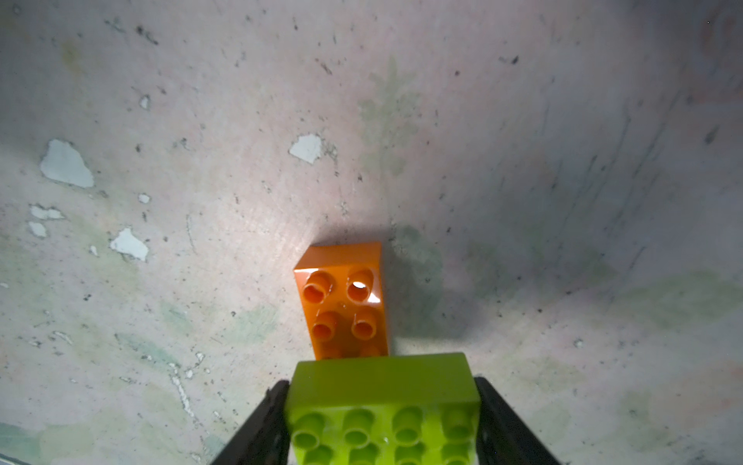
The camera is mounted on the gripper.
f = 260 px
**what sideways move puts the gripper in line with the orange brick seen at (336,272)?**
left: 0.014 m

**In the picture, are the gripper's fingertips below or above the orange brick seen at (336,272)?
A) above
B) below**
B

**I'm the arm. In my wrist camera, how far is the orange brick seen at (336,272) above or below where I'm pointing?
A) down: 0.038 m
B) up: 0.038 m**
B

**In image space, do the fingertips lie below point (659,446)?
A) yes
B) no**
B

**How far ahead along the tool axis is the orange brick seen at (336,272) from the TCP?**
0.013 m

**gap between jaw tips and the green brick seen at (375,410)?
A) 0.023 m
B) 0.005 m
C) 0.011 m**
A

